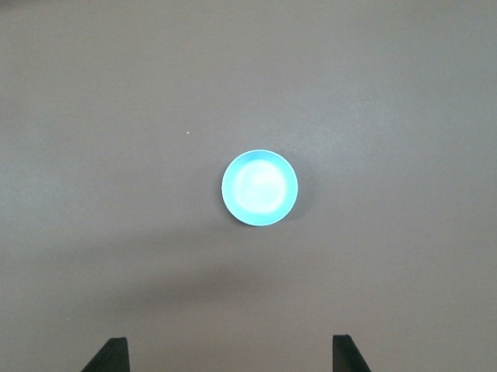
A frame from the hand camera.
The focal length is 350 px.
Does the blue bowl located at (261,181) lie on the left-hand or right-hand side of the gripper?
right
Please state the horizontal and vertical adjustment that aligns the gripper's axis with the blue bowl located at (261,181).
right by 0.027 metres, then up by 0.069 metres
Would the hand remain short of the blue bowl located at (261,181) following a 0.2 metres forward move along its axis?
yes
